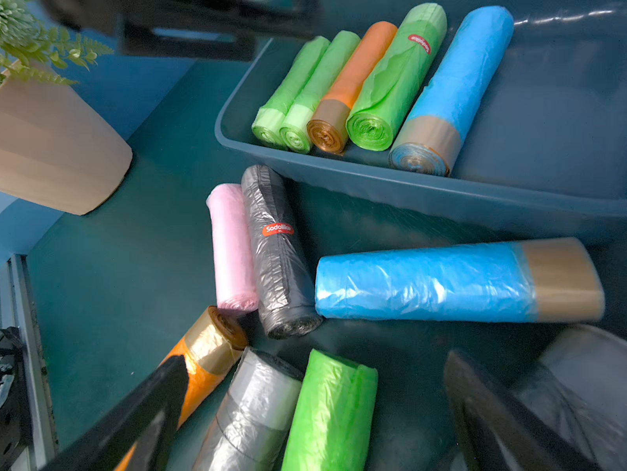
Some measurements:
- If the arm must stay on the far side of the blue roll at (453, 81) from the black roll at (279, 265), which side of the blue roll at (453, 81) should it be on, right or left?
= right
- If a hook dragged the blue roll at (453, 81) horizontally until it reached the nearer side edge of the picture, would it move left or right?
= right
